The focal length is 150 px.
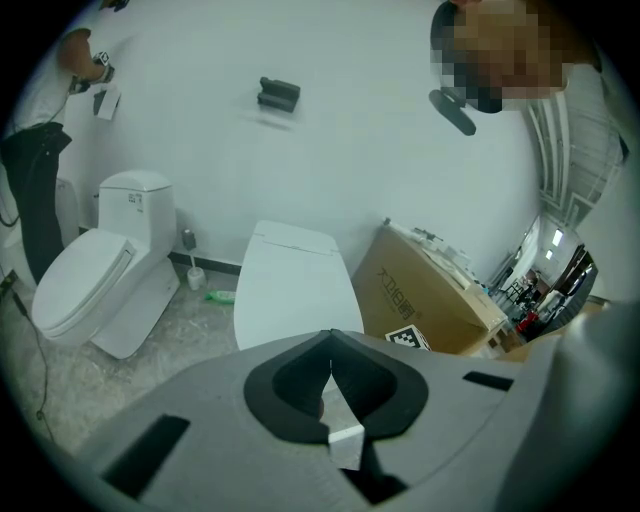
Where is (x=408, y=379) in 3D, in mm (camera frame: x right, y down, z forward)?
(36, 52, 48)

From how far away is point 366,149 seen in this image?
2.152ft

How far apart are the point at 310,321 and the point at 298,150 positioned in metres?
0.716

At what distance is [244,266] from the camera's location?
426mm

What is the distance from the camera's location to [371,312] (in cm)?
86.7

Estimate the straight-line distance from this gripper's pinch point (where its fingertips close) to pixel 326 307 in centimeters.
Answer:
33.3

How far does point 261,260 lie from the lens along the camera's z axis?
47.4cm

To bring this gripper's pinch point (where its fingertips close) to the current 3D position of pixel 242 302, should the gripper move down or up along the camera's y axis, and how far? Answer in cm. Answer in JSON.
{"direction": "down", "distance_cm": 6.1}

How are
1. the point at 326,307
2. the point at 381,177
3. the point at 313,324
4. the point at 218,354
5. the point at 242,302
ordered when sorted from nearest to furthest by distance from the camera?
the point at 242,302
the point at 313,324
the point at 326,307
the point at 218,354
the point at 381,177

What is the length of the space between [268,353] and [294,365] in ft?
0.055

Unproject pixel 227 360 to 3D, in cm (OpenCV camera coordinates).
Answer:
(-5.0, 5.5, 6.2)

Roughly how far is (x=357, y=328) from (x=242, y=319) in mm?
305

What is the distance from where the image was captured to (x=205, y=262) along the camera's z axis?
0.860m

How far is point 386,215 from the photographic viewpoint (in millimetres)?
899

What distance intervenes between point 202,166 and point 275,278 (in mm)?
692

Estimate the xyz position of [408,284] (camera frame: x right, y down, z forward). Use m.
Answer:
(0.405, 0.136, 0.664)

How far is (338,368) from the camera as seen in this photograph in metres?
0.092

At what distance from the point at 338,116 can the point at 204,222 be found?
2.933 ft

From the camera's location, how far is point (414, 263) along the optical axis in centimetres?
65.7

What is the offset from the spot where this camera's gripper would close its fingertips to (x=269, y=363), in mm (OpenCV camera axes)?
(-35, 0, -46)

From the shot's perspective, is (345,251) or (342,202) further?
(345,251)

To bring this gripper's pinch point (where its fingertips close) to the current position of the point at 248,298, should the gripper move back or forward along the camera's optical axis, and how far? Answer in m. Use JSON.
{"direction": "forward", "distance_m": 0.243}

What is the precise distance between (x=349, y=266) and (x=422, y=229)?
0.625 meters

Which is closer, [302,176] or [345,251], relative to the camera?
[302,176]

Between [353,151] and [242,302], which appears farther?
[353,151]

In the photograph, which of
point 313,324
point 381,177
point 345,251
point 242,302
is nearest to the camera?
point 242,302

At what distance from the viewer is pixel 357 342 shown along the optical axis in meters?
0.087
